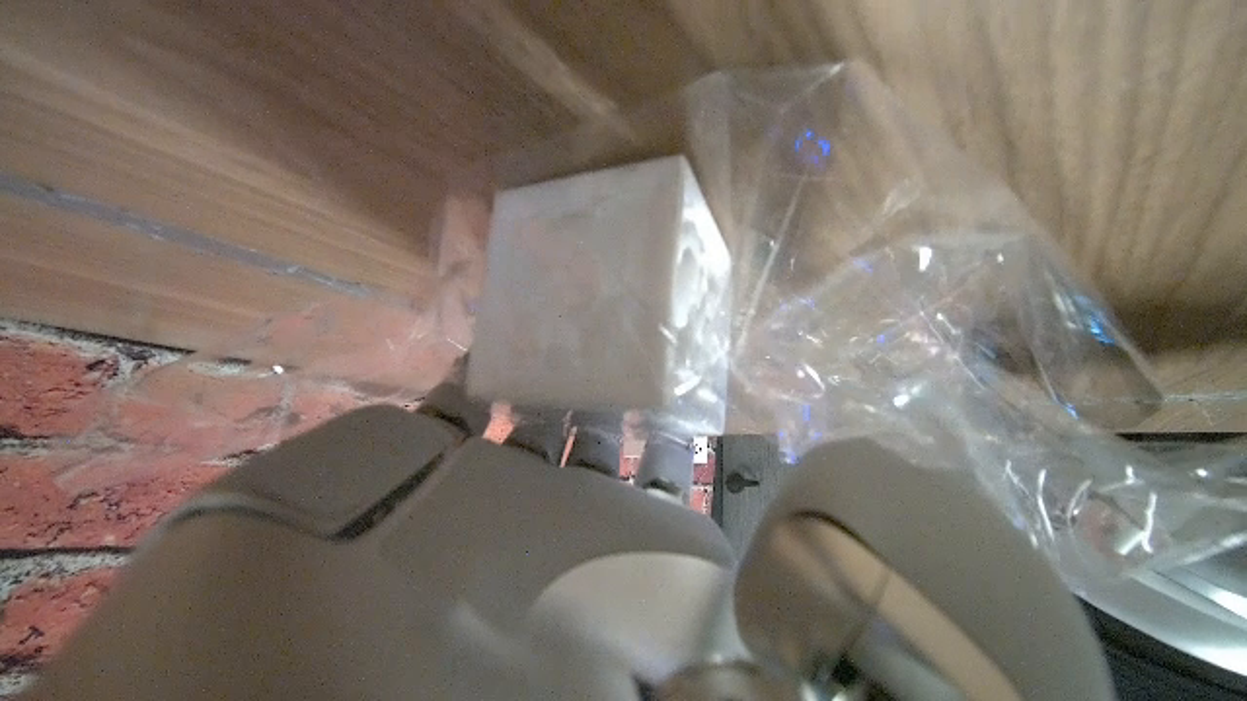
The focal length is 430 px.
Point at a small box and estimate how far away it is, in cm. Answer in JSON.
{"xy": [593, 293], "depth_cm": 9.0}
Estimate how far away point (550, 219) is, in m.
0.10
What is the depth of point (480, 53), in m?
0.08
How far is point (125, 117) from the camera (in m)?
0.10
